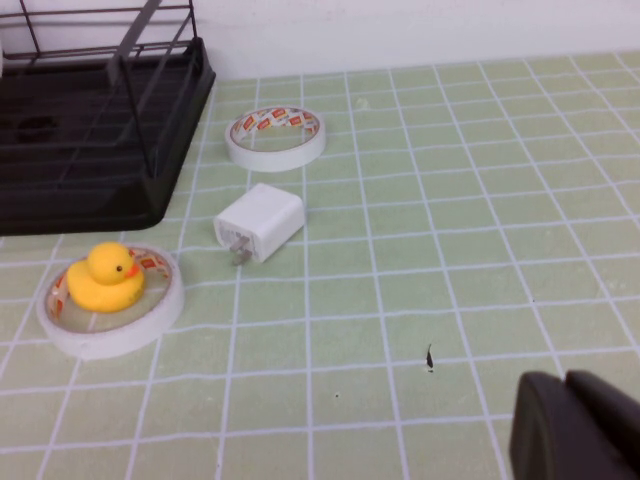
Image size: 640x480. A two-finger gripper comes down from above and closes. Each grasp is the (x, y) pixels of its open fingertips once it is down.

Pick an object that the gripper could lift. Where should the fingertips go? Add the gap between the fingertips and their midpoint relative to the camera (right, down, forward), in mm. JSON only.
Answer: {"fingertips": [[297, 138], [336, 133]], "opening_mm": 35, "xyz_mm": [-1, -103, 529]}

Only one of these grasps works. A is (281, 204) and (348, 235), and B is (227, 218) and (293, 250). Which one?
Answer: B

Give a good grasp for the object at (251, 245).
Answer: [[218, 267], [310, 210]]

